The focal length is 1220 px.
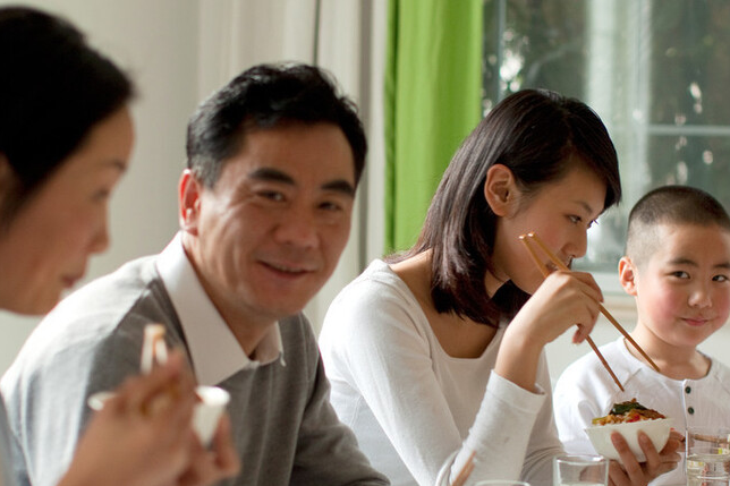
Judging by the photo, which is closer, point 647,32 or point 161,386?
point 161,386

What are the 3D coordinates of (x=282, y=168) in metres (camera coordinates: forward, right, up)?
(1.56, -0.10, 0.09)

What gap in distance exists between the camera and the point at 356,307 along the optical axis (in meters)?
2.15

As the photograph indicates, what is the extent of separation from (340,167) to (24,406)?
1.64ft

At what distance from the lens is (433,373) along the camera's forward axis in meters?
2.13

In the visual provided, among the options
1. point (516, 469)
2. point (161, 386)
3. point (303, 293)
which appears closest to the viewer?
point (161, 386)

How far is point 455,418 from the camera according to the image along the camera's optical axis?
7.44 ft

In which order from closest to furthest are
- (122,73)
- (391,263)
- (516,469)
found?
(122,73)
(516,469)
(391,263)

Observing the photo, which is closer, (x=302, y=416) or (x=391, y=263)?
(x=302, y=416)

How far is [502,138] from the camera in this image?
7.48 ft

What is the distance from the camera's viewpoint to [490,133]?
7.61ft

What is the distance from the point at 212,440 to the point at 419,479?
0.98m

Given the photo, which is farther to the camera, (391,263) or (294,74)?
(391,263)

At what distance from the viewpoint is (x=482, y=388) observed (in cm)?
231

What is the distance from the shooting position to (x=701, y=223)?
2.70 metres

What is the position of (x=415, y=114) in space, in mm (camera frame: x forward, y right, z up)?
(4137, 170, 430)

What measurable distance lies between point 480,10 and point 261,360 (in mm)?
2687

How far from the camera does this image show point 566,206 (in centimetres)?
225

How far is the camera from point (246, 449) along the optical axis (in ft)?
5.42

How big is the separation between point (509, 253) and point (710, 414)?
0.73 meters

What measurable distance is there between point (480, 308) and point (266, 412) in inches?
27.9

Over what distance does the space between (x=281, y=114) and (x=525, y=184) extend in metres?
0.80

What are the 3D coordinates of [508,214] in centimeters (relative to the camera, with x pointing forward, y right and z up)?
(228, 27, 5)
